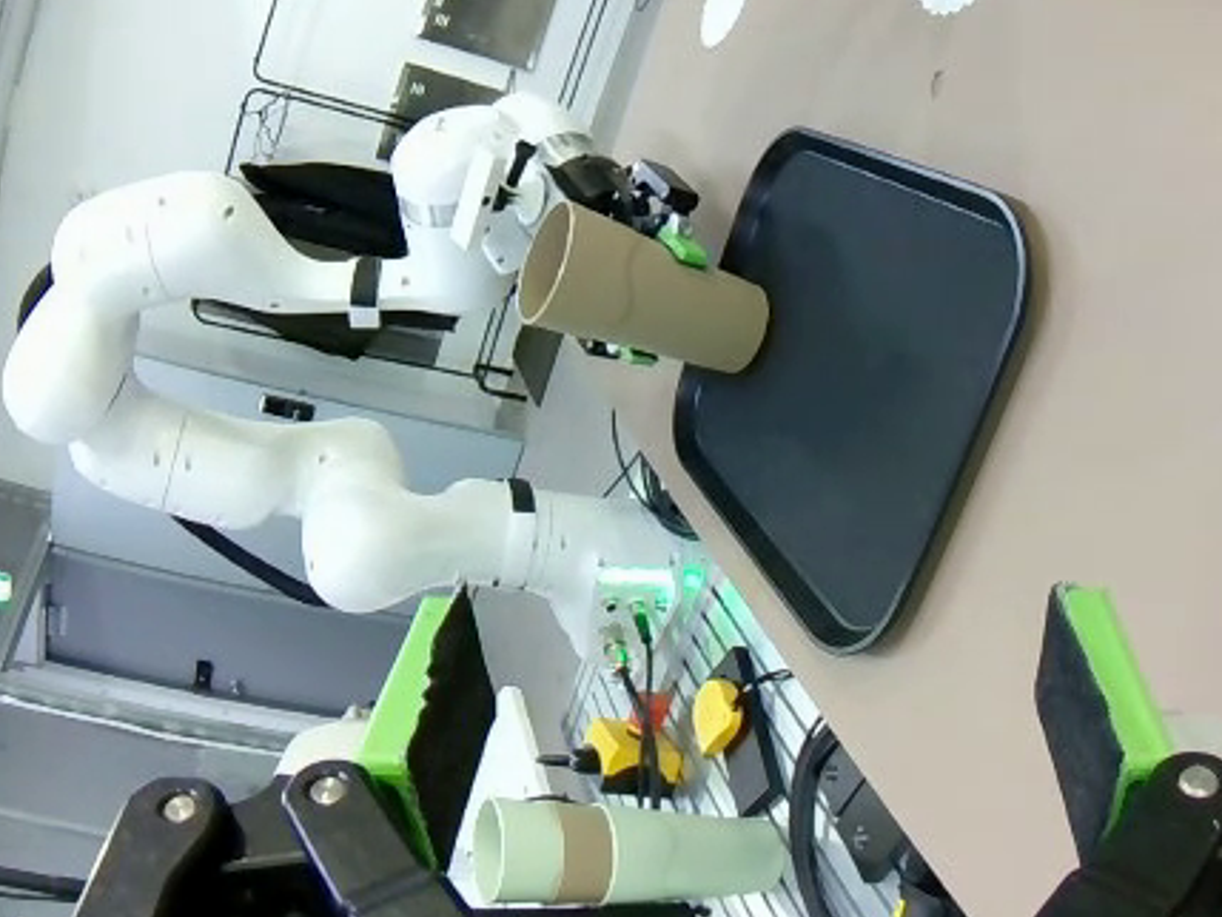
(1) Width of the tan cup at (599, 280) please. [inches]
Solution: 2.7 inches
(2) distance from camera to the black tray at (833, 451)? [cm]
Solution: 61.4 centimetres
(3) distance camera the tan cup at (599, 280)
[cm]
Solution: 65.2 centimetres
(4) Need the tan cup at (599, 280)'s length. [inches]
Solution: 6.8 inches
